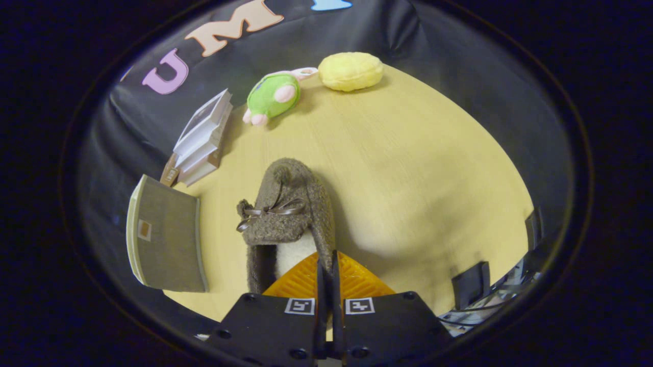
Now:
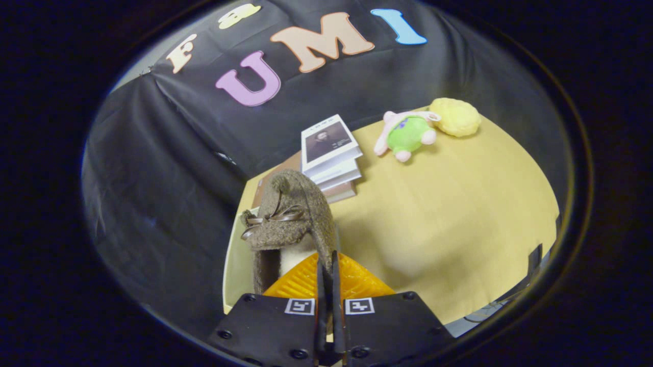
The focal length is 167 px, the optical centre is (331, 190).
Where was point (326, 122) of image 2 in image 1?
[215, 97]
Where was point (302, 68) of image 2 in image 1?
[204, 53]
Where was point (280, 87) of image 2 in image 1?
[188, 73]
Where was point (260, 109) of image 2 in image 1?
[175, 95]
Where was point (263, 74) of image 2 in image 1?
[175, 65]
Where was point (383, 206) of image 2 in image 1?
[232, 178]
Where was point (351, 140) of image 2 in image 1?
[211, 113]
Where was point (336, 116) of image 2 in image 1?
[225, 90]
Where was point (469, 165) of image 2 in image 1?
[345, 121]
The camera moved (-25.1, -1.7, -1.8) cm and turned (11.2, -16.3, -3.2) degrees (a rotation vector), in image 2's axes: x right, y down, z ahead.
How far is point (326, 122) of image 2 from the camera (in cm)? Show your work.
Same point in image 1: (215, 97)
Lens distortion: too large to triangulate
Depth ≈ 59.4 cm
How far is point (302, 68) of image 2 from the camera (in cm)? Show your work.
Same point in image 1: (204, 53)
Lens distortion: too large to triangulate
Depth ≈ 53.7 cm
